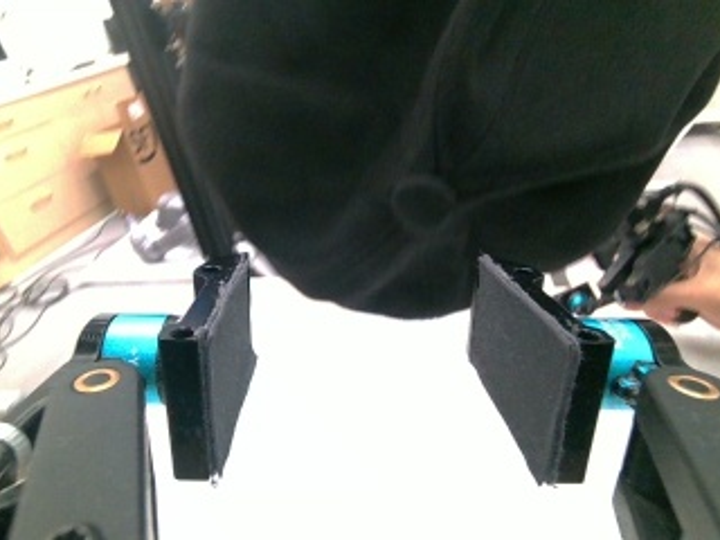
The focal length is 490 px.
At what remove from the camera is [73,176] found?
8.797 feet

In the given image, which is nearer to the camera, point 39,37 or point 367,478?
point 367,478

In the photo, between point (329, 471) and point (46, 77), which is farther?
point (46, 77)

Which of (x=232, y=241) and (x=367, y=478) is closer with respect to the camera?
(x=367, y=478)

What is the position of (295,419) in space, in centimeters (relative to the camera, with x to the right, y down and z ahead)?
(-6.3, 14.6, 47.3)

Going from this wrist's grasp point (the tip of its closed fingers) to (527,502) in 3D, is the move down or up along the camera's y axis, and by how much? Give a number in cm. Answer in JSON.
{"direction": "down", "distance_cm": 16.5}

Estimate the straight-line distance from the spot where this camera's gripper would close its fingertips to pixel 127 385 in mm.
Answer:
59

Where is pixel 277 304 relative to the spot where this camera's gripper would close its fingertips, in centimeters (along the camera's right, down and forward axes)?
(-11.5, 4.1, 56.4)

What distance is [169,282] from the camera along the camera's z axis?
206.2cm

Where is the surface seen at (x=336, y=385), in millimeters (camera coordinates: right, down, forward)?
(-26, 120, 505)

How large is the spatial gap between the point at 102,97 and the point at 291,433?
10.186 feet

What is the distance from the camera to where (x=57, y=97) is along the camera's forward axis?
8.526 ft

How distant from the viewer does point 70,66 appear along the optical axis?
300.5cm

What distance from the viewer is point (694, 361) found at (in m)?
0.48

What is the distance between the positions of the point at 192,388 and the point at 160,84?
4.251 ft

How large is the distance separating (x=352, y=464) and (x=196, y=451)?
0.37m

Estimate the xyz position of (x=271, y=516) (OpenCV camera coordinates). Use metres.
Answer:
(-0.072, 0.199, 0.388)

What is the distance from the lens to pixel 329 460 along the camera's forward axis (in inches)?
16.83

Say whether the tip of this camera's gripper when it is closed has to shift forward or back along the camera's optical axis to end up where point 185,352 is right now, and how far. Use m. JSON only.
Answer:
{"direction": "back", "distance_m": 0.042}

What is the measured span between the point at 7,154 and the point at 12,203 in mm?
253

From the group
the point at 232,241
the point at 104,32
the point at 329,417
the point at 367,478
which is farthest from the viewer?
the point at 104,32

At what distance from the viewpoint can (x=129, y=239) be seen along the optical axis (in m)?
2.29

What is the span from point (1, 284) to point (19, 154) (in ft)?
2.25

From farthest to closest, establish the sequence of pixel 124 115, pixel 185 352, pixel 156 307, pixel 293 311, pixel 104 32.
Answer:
1. pixel 104 32
2. pixel 124 115
3. pixel 156 307
4. pixel 293 311
5. pixel 185 352

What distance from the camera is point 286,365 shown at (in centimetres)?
54.3

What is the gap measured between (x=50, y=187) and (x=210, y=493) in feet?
9.00

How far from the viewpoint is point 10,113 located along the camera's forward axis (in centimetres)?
234.7
